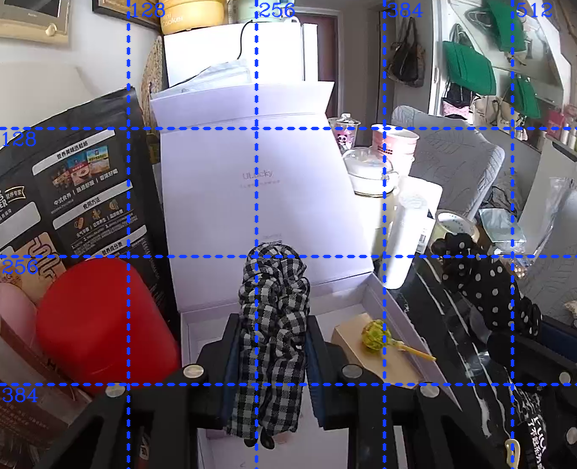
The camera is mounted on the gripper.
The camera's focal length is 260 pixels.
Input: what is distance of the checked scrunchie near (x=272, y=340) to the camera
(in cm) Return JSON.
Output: {"estimate_cm": 9.9}
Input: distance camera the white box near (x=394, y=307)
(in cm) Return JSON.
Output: {"estimate_cm": 25.4}
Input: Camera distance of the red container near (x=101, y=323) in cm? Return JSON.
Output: {"estimate_cm": 12.4}
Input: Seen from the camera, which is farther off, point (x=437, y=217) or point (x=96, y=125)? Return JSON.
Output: {"estimate": "point (x=437, y=217)"}
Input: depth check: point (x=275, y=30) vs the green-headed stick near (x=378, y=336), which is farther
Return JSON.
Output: {"estimate": "point (x=275, y=30)"}
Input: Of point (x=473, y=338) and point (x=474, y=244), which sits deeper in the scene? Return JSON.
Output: {"estimate": "point (x=473, y=338)"}
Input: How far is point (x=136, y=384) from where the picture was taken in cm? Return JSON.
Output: {"estimate_cm": 14.2}
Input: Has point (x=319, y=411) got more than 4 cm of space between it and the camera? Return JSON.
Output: {"estimate": true}
